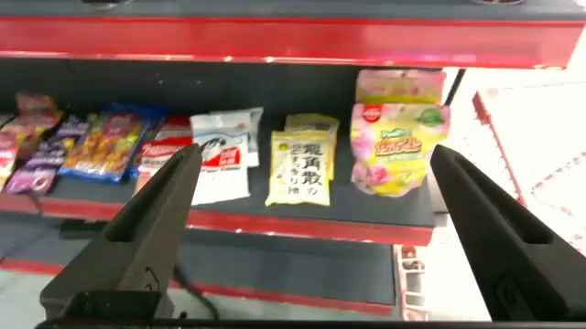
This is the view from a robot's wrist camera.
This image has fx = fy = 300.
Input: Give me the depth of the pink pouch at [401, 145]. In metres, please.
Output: Approximately 0.545 m.
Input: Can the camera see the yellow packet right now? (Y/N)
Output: Y.
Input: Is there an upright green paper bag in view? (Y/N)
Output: N.
